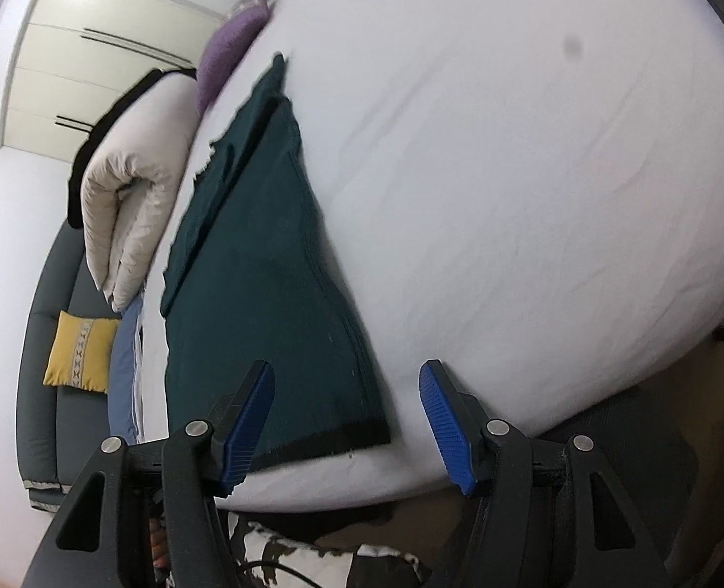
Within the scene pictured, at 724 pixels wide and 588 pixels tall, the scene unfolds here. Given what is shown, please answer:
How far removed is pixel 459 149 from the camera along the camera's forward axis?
16.8 centimetres

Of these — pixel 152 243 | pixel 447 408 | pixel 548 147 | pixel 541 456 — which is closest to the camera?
pixel 541 456

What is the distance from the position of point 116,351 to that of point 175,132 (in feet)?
3.510

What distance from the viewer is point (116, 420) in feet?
3.365

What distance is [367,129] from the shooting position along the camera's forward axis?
9.35 inches

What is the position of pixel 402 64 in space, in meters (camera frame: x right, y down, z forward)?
(0.038, -0.203, 0.218)

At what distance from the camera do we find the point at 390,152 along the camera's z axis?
0.212 metres

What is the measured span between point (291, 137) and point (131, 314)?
1409 mm

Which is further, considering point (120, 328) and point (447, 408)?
point (120, 328)

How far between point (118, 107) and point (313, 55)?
3.981 ft

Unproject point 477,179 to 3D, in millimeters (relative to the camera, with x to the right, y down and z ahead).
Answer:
(65, -63, 156)

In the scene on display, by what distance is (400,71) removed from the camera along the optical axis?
0.219m

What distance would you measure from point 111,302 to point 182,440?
5.893 feet

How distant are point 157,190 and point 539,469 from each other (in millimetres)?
1230

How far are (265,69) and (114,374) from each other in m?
1.472

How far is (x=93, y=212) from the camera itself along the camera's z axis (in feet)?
2.790

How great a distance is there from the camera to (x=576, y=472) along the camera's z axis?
5.6 centimetres

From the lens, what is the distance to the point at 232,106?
61.8 centimetres

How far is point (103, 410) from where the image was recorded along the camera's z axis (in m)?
1.125

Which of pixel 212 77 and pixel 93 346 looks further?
pixel 93 346

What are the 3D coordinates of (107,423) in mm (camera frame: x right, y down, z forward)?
(-1333, 682, 1107)

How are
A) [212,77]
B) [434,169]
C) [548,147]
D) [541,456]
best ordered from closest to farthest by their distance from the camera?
[541,456]
[548,147]
[434,169]
[212,77]

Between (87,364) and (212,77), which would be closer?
(212,77)
